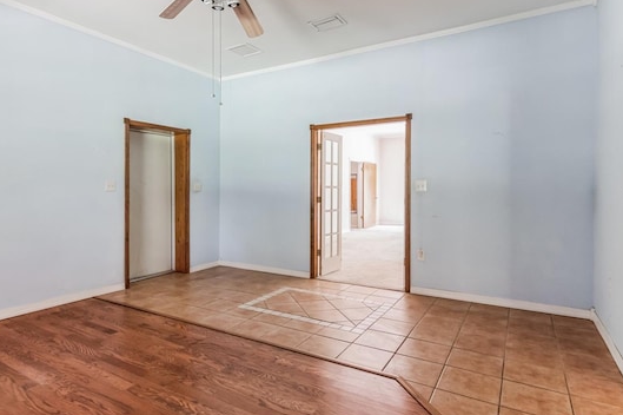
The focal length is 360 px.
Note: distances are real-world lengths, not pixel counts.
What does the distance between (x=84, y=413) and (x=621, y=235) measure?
11.7 ft

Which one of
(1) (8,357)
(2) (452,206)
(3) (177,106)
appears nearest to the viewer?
(1) (8,357)

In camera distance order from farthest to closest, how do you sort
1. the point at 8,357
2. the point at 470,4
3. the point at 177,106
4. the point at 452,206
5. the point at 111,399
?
the point at 177,106 > the point at 452,206 > the point at 470,4 > the point at 8,357 > the point at 111,399

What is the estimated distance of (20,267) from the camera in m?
3.39

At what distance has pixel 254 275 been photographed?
206 inches

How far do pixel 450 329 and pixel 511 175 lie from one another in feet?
5.66

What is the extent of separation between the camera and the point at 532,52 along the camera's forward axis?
12.1 feet

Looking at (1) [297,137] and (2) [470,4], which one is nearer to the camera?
(2) [470,4]

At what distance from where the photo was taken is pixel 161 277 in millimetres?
5015

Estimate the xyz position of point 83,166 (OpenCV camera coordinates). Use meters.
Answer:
(-2.54, -0.45, 3.87)

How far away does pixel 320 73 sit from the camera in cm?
490

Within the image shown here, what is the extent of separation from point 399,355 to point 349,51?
363cm

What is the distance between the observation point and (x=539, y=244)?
148 inches

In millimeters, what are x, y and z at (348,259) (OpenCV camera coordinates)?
(627, 910, 6464)

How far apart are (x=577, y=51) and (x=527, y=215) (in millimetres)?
1619

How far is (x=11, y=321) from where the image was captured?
3236mm

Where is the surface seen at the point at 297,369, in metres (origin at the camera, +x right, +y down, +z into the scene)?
(-0.10, 1.09, 2.51)

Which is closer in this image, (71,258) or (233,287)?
(71,258)

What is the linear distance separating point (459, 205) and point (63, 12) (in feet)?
15.2

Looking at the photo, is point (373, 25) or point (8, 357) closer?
point (8, 357)

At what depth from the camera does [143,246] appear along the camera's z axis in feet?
16.1

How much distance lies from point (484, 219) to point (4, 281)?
481 centimetres

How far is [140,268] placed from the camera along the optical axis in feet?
16.1
